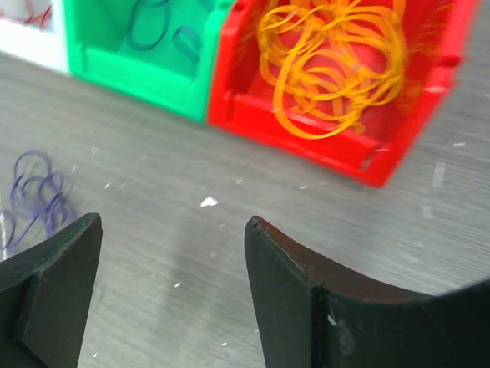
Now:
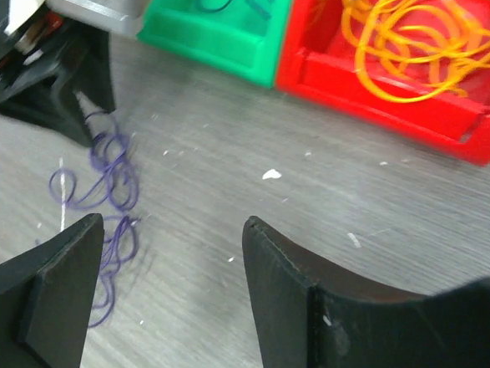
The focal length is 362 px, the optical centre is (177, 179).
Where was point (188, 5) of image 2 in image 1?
[119, 43]
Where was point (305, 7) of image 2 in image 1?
[228, 56]
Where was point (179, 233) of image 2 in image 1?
[126, 264]
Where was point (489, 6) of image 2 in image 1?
[373, 52]
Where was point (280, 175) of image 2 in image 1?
[216, 202]
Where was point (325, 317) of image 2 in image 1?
on the gripper
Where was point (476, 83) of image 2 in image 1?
[368, 116]
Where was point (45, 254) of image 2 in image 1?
on the gripper
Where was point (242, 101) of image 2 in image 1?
[177, 134]
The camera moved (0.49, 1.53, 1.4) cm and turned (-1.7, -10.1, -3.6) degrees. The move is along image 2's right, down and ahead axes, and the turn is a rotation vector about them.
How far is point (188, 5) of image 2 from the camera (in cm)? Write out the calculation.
Same point in image 1: (119, 43)
Lens distortion: small
Corrected for the turn = (119, 43) rotated by (1.7, 10.1, 3.6) degrees = (192, 31)
Shift in y = 31 - 5 = 26 px
Pixels from centre = 31 - 179 = -148 px
Depth = (focal length * move down - pixels from centre * move ahead) / shift = (362 * 1.53 - (-148) * 1.4) / 26 = (553.86 - (-207.2)) / 26 = 761.06 / 26 = 29.3 cm
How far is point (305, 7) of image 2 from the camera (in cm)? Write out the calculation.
Same point in image 1: (228, 56)
Lens distortion: small
Corrected for the turn = (228, 56) rotated by (1.7, 10.1, 3.6) degrees = (305, 44)
Shift in y = 44 - 7 = 37 px
Pixels from centre = 44 - 179 = -135 px
Depth = (focal length * move down - pixels from centre * move ahead) / shift = (362 * 1.53 - (-135) * 1.4) / 37 = (553.86 - (-189)) / 37 = 742.86 / 37 = 20.1 cm
